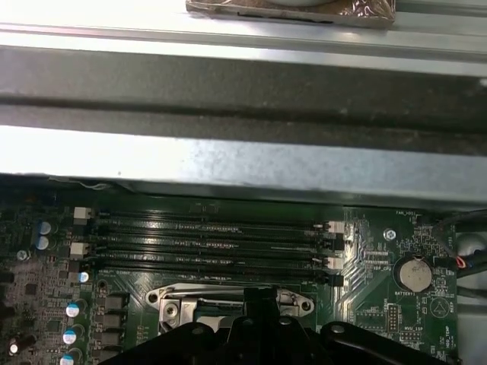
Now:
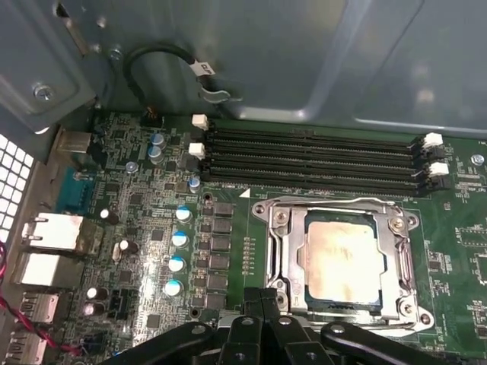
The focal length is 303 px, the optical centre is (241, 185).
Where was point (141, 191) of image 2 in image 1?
[35, 279]
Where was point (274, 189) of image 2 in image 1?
[169, 275]
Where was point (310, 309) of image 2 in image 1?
out of view
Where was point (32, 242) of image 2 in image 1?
out of view
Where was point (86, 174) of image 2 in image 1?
out of view
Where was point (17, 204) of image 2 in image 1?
out of view
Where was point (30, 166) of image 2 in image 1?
out of view
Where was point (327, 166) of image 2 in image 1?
[225, 250]
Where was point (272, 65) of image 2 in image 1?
hidden
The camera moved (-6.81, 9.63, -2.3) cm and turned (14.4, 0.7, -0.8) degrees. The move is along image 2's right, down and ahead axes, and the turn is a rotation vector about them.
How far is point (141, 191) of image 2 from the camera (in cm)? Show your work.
In image 1: (35, 279)
Lens distortion: small
With the camera's turn undone = (35, 279) rotated by (-14.4, -0.7, 0.8) degrees = (2, 370)
Parallax in y = 370 - 191 = 179 px
Pixels from centre = 370 - 185 = 185 px
Depth = (focal length · move down - pixels from centre · move ahead) / parallax = (303 · 9.63 - 185 · (-2.3)) / 179 = (2917.89 - (-425.5)) / 179 = 3343.39 / 179 = 18.7 cm
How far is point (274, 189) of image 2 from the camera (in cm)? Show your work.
In image 1: (169, 275)
Lens distortion: small
With the camera's turn undone = (169, 275) rotated by (-14.4, -0.7, 0.8) degrees = (154, 366)
Parallax in y = 366 - 189 = 177 px
Pixels from centre = 366 - 185 = 181 px
Depth = (focal length · move down - pixels from centre · move ahead) / parallax = (303 · 9.63 - 181 · (-2.3)) / 177 = (2917.89 - (-416.3)) / 177 = 3334.19 / 177 = 18.8 cm
